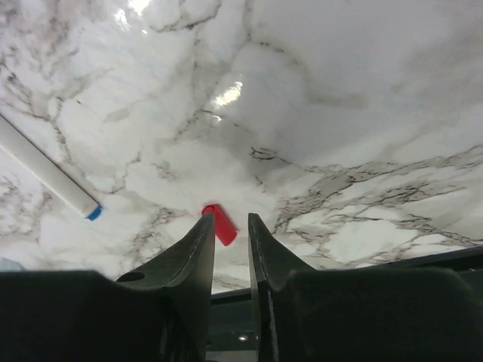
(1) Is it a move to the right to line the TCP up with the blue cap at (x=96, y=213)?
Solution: No
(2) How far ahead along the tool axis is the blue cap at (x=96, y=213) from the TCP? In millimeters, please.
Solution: 40 mm ahead.
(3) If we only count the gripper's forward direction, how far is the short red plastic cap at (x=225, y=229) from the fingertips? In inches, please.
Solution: 0.9 in ahead.
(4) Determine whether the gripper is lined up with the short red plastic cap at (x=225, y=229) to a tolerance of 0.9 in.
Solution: No
